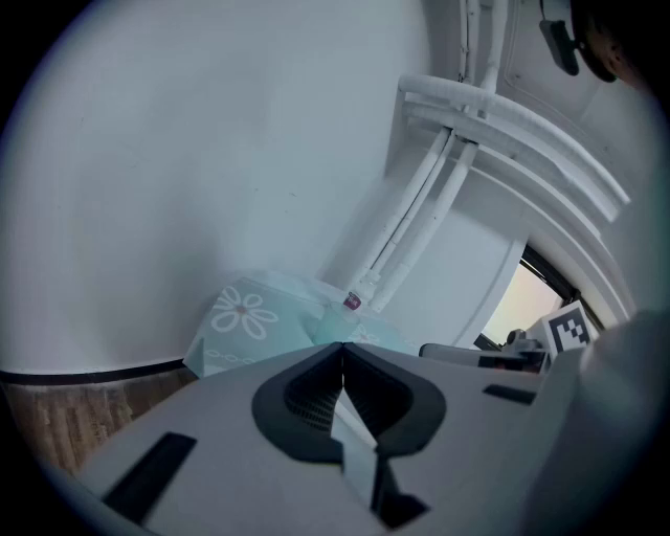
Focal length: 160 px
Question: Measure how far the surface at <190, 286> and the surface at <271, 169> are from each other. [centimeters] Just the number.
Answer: 51.3

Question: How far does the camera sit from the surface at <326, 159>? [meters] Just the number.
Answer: 0.627

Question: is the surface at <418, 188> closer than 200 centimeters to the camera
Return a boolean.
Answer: true

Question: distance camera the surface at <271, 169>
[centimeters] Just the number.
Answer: 48.0

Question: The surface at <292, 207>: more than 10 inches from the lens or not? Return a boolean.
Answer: true

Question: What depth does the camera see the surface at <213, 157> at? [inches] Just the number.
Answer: 12.6

